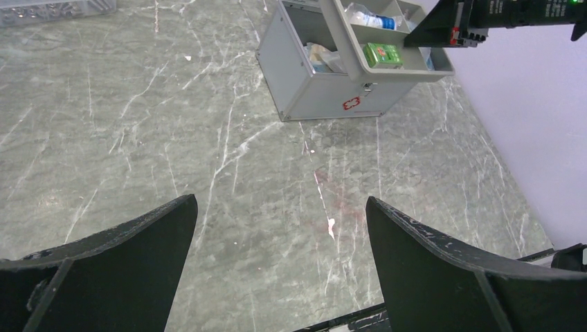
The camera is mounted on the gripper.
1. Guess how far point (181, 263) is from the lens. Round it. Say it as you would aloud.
five inches
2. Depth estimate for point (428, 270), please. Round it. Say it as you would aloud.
three inches
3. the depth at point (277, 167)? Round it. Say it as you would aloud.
eighteen inches
